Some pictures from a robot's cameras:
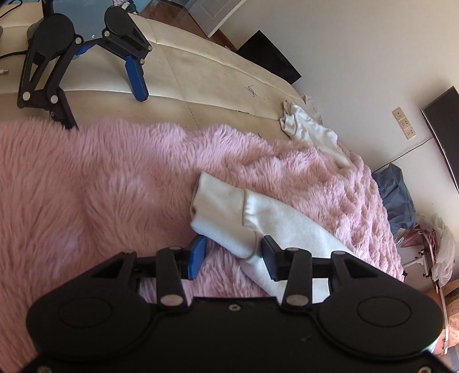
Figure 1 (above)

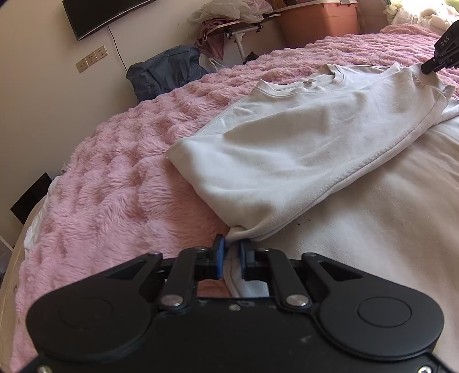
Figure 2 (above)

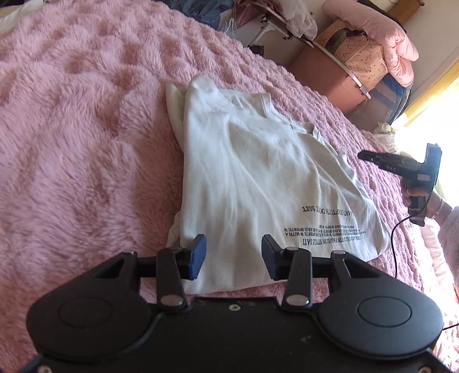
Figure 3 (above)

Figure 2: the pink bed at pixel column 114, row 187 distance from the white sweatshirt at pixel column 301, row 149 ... 26 cm
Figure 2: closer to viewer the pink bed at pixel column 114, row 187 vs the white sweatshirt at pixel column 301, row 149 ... the white sweatshirt
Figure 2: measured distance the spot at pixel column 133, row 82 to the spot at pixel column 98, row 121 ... 46 cm
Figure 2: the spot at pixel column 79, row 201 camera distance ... 29 cm
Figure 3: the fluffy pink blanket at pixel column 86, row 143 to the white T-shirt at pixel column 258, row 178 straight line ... 18 cm
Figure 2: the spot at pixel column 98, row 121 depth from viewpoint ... 134 cm
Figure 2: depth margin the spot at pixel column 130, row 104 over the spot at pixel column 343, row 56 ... 92 cm
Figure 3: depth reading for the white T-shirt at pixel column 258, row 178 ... 24 cm
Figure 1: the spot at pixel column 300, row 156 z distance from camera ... 35 cm
